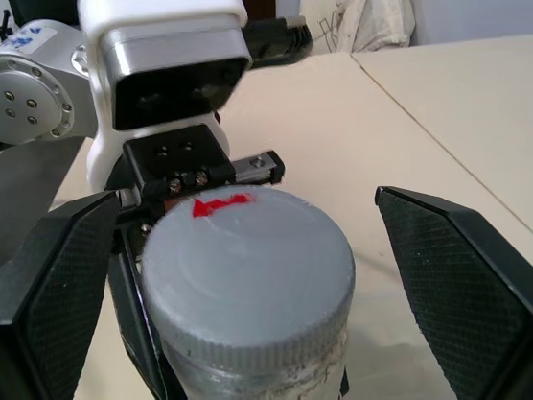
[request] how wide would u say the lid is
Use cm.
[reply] around 4.0 cm
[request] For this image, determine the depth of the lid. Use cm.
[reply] around 7.2 cm
